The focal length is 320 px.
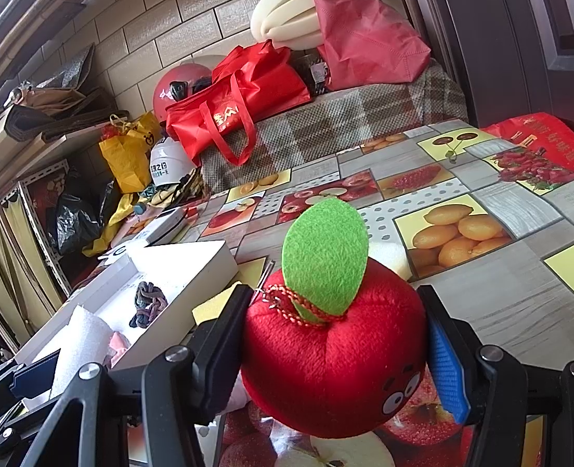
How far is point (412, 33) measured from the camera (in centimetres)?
60.4

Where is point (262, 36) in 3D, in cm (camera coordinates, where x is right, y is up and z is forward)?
(-8.5, 54.5, 78.1)

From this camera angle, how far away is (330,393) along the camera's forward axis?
0.08 m

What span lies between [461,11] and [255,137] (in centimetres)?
60.8

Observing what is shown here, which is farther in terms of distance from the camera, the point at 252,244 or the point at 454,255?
the point at 252,244

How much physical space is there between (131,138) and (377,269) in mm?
1101

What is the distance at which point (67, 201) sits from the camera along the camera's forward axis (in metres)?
1.02

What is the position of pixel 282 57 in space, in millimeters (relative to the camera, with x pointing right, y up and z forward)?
(-25, 473, 781)

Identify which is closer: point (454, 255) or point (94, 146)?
point (454, 255)

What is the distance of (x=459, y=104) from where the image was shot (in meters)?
0.66

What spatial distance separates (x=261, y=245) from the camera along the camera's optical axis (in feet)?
1.41

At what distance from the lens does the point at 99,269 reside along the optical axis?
60.5cm

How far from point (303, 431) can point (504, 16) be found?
90.8 cm

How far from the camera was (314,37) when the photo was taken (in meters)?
0.77

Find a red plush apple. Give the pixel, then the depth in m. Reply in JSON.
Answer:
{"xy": [332, 370], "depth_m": 0.081}

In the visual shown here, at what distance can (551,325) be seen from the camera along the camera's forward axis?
14.6 centimetres

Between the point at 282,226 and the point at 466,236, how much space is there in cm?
25.9

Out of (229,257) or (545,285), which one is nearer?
(545,285)

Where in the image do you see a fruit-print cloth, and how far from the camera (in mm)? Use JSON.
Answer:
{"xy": [571, 245], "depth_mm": 184}
